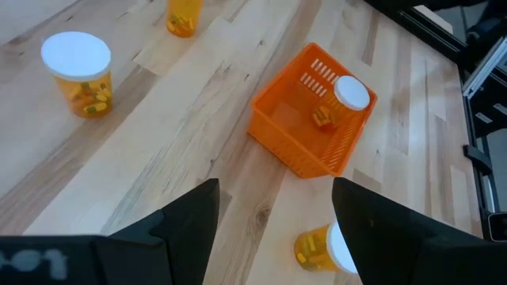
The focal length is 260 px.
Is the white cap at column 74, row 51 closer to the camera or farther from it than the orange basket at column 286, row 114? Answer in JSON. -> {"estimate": "closer"}
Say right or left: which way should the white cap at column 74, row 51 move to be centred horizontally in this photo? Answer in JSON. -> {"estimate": "right"}
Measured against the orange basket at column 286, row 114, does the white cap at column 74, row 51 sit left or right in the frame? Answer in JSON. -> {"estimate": "left"}
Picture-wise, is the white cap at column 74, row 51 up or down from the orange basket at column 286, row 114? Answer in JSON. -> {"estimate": "up"}
